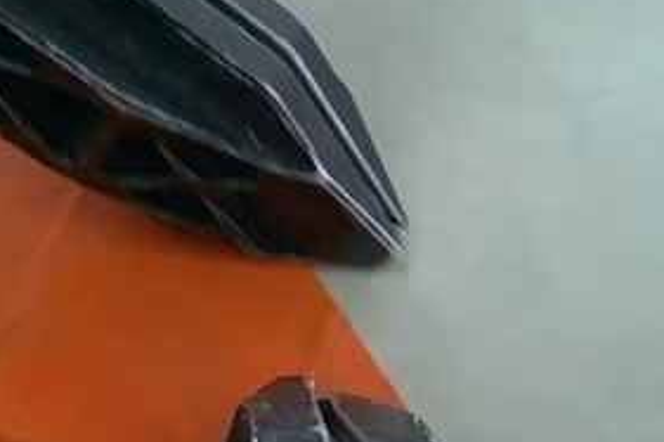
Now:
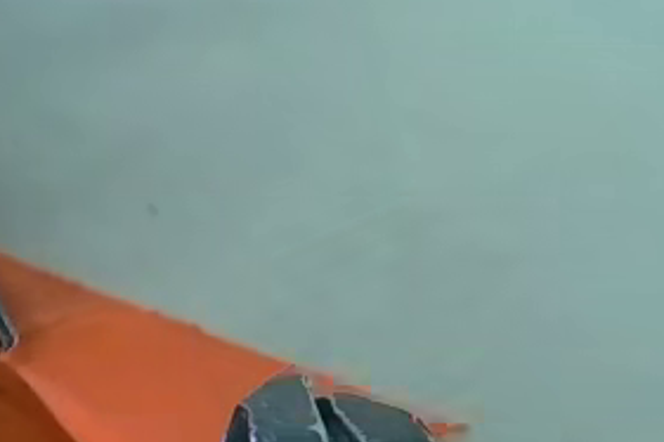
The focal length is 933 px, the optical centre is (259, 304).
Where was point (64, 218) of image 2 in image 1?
hidden
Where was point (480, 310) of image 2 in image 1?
out of view
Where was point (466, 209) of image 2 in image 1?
[630, 65]
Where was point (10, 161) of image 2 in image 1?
hidden
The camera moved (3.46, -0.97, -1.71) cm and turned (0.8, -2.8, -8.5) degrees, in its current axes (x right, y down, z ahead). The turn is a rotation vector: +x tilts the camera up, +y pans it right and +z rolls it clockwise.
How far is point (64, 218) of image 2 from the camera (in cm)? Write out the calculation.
In image 1: hidden, so can't triangulate
Depth: about 14.8 cm
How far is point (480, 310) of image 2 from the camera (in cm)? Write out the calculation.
In image 1: out of view, so can't triangulate
Depth: about 14.8 cm
